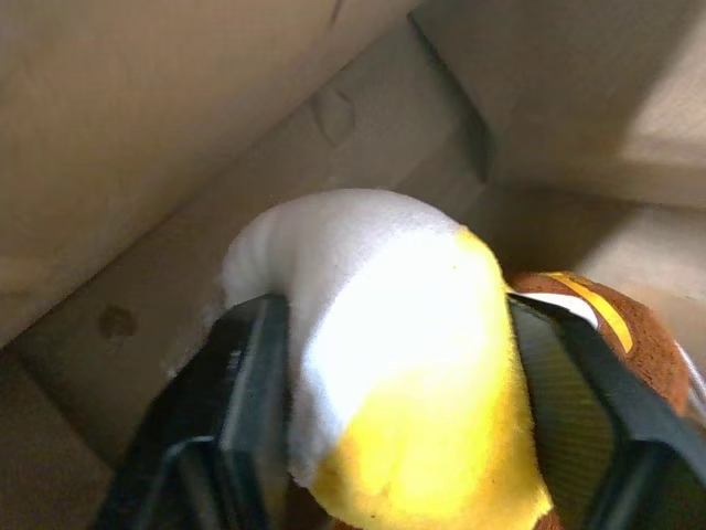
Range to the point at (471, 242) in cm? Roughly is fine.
8 centimeters
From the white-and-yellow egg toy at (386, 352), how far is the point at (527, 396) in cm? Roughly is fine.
3 centimeters
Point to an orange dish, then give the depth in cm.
no orange dish visible
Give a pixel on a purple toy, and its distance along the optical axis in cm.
not found
